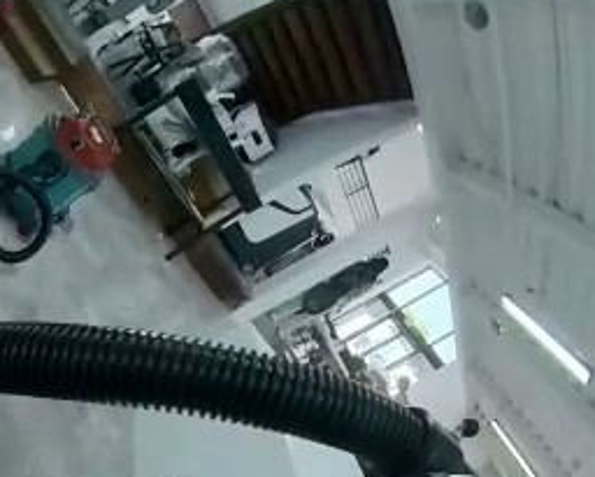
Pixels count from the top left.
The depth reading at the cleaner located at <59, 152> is 110cm.
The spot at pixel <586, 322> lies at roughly 251cm from the camera.
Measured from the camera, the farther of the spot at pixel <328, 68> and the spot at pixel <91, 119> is the spot at pixel <328, 68>.
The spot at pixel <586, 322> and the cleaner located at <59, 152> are 379cm apart.
